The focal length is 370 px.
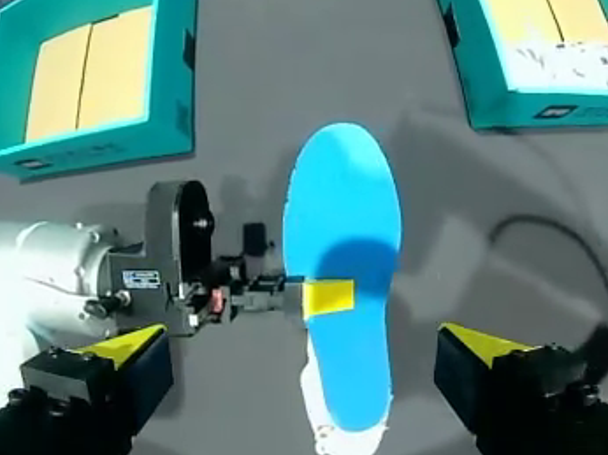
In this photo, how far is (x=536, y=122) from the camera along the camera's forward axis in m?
0.43

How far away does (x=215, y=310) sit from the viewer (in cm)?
25.0

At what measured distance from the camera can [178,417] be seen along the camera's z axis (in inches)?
19.59

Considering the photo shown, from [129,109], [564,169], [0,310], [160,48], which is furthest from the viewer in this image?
[129,109]

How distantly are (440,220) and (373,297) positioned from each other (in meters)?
0.25

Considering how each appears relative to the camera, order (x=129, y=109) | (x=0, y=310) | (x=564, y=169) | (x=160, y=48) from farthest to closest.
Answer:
(x=129, y=109) → (x=564, y=169) → (x=160, y=48) → (x=0, y=310)

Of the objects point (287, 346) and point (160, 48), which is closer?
point (160, 48)

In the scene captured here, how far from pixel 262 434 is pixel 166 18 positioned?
0.59m

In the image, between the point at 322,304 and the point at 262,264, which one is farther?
the point at 262,264

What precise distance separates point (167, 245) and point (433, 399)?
0.42m

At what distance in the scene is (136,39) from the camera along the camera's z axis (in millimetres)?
529

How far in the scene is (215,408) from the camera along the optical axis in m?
0.49

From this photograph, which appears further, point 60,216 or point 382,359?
point 60,216

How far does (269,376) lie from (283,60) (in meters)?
0.45

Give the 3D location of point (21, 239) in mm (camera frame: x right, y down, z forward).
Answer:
(-241, 16, 254)

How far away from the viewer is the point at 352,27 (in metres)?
0.50

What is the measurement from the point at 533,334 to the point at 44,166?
0.78 m

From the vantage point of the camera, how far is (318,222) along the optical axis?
0.27 m

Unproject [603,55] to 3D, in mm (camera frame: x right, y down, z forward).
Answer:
(418, -228, 350)

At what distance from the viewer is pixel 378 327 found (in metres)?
0.27

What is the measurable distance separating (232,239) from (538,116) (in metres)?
0.45

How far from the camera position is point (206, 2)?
525mm

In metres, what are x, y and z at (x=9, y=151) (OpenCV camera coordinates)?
(-0.416, -0.097, 0.399)
